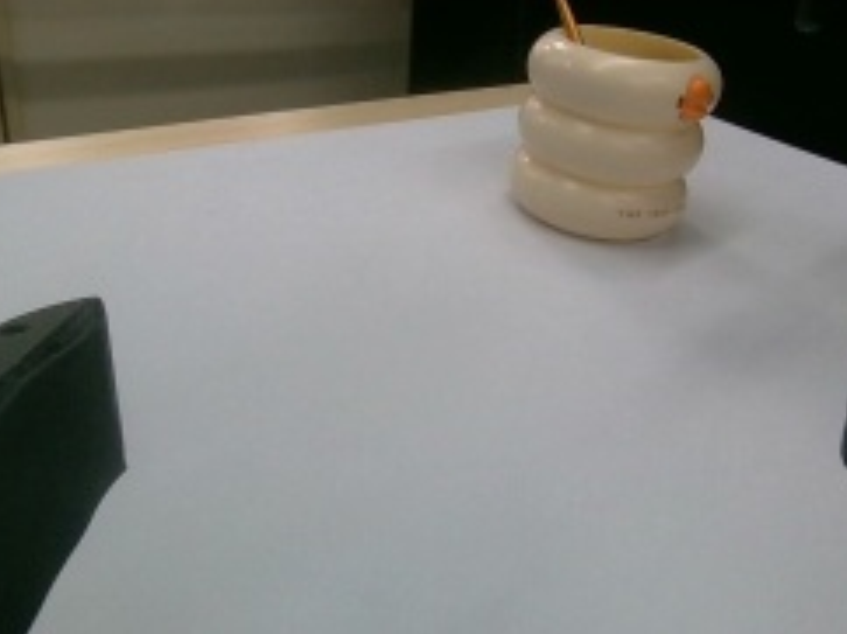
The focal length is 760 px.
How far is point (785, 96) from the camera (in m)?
1.08
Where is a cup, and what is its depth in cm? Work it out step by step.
Location: (624, 89)
Opposite edges: (519, 117), (701, 149)
Size in the image = sqrt((701 - 519)**2 + (149 - 117)**2) = 185 px
Real size ~ 9.7 cm
Depth = focal length * real size / size in the image = 760 * 9.7 / 185 = 39.8 cm
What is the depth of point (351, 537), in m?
0.22
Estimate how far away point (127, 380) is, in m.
0.27
